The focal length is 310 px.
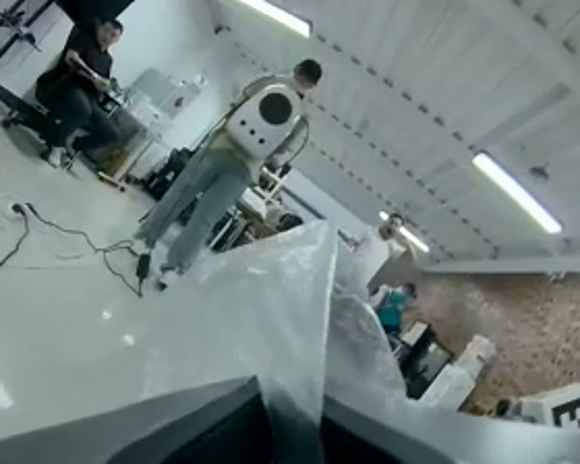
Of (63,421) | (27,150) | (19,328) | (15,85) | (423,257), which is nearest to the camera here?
(63,421)

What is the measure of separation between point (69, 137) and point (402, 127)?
3661 mm

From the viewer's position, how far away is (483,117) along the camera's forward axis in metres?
2.757

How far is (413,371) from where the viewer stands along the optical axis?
12.371 ft

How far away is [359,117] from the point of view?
4.260 metres

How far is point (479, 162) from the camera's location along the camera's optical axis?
2700mm

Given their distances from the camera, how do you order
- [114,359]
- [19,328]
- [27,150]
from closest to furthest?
[19,328]
[114,359]
[27,150]

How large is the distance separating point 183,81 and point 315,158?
110.88 inches

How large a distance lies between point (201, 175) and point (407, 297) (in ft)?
12.360

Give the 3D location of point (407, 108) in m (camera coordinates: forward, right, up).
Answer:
(3.436, 1.385, 1.452)

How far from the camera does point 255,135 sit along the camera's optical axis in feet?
5.425

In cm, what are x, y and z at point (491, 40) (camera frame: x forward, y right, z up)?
(204.0, 163.1, 153.1)

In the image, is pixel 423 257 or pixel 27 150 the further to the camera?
pixel 423 257

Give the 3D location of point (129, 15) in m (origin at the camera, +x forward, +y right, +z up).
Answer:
(2.856, -1.790, 2.454)

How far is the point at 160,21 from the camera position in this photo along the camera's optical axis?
3293 mm

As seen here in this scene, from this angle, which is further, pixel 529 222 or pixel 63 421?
pixel 529 222

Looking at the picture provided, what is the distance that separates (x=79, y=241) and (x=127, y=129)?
255.6 cm

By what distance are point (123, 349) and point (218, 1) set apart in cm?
444.3

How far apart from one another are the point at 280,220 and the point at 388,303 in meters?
2.784

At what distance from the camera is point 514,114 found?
2.463 meters

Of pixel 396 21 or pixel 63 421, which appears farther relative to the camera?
pixel 396 21

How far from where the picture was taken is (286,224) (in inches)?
98.53

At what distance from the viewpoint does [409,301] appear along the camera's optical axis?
4.558 m
